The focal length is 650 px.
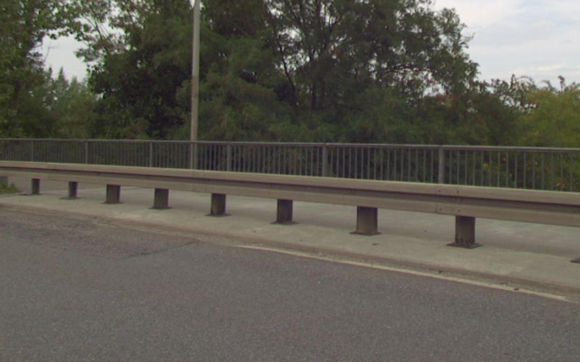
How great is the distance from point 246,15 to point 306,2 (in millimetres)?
4461

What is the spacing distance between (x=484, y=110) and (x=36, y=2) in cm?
1439

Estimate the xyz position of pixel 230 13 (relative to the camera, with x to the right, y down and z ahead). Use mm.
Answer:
(-1955, -5406, 21410)

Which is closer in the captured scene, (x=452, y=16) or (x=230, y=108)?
(x=230, y=108)

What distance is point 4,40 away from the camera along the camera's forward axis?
62.7 feet

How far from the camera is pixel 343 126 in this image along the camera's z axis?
56.8 ft

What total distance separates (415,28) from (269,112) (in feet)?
21.5

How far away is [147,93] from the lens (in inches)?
827

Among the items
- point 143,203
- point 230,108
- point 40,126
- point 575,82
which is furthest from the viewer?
point 575,82

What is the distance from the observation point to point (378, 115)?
51.6 feet

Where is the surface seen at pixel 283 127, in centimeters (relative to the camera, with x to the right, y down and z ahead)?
(-13, -109, 1385)

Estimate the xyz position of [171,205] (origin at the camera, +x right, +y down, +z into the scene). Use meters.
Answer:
(-1.81, 0.35, 10.31)

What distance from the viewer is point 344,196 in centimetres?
755

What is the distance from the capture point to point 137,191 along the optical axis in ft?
41.6

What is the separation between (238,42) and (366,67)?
3559mm

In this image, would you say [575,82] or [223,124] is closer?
[223,124]

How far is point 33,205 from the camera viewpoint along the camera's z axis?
442 inches

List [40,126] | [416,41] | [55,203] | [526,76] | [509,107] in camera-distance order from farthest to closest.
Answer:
[526,76] → [40,126] → [509,107] → [416,41] → [55,203]

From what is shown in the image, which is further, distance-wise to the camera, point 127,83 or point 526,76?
point 526,76

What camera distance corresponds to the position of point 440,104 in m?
21.3

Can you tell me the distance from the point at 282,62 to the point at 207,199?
30.2ft

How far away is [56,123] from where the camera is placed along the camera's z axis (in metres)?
30.0

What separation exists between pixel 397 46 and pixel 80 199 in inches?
361
